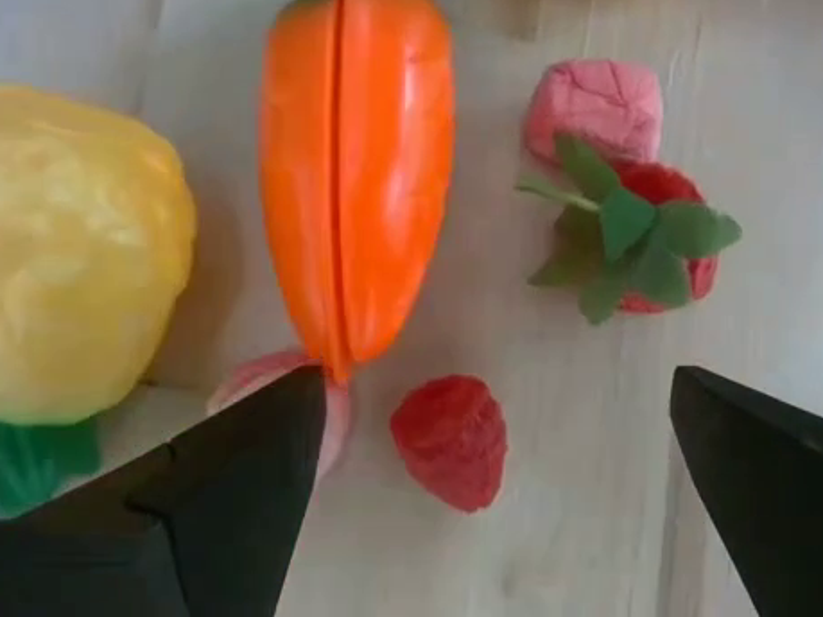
Prompt: For someone standing behind the camera and facing the same way, is the orange carrot to their left or right of the strawberry seen at (633, 241)?
Response: left

Prompt: When the wrist drifts left in the image from above the strawberry seen at (633, 241), is it going away from or toward the orange carrot?
Response: toward

